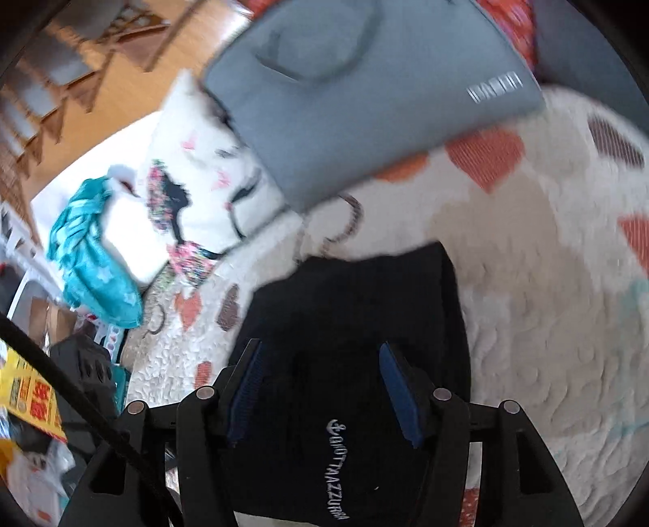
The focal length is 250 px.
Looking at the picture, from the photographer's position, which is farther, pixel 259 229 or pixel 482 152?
pixel 259 229

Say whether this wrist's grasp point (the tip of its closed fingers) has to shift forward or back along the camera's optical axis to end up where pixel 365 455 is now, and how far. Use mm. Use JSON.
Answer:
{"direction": "back", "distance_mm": 26}

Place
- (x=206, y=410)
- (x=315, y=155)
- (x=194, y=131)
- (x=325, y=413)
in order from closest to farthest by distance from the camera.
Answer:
(x=206, y=410) → (x=325, y=413) → (x=315, y=155) → (x=194, y=131)

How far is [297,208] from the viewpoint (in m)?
0.336

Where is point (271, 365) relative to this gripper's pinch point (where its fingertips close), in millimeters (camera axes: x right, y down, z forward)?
(-35, 24, 36)

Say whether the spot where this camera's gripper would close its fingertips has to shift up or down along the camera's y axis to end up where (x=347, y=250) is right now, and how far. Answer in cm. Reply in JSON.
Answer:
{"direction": "up", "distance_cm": 6.5}

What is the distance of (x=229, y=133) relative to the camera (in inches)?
12.83

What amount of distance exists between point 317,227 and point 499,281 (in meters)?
0.221

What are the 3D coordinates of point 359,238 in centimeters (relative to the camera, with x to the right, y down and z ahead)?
(3.9, -4.0, 24.5)

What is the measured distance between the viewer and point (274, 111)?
0.262 metres

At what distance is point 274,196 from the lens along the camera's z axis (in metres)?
0.352

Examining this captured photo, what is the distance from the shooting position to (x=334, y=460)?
108 mm

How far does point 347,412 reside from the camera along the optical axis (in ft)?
0.400

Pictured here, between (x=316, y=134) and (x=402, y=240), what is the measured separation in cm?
17.0

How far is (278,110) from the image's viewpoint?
261 millimetres

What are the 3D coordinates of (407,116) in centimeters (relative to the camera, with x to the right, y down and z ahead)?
(9.3, -17.7, 21.7)

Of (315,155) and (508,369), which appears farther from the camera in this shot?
(315,155)

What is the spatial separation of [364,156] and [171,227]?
370mm

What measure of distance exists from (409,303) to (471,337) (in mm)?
52

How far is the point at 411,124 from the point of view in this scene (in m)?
0.221

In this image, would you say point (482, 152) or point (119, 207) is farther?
point (119, 207)

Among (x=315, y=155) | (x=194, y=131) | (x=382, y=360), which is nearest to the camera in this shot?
(x=382, y=360)

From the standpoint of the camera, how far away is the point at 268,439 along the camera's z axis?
5.10 inches

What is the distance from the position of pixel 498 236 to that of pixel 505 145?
0.370 ft

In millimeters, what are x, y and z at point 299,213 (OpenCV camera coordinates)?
(-30, -92, 345)

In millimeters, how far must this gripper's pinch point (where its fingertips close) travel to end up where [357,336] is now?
24

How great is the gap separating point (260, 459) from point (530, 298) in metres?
0.197
